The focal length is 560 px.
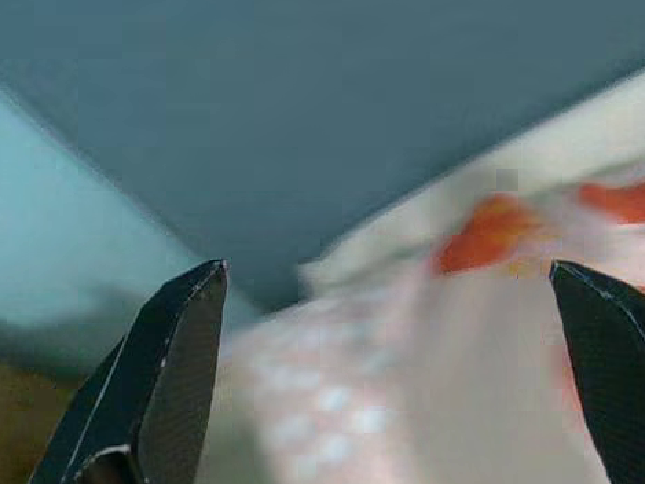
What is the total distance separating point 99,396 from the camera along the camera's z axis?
7.6 centimetres

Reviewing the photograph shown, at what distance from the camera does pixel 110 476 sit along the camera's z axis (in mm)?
70

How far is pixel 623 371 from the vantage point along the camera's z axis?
8.8 cm

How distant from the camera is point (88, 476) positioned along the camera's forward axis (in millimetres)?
68

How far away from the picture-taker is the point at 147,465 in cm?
7.4

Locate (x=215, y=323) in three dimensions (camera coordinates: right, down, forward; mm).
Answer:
(-20, 15, 105)

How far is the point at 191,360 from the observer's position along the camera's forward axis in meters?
0.090

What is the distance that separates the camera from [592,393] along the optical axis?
98 millimetres

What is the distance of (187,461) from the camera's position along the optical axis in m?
0.087

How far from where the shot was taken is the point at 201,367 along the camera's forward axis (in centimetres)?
9.5

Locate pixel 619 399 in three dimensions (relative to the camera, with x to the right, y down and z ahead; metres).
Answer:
(0.047, 0.025, 0.088)
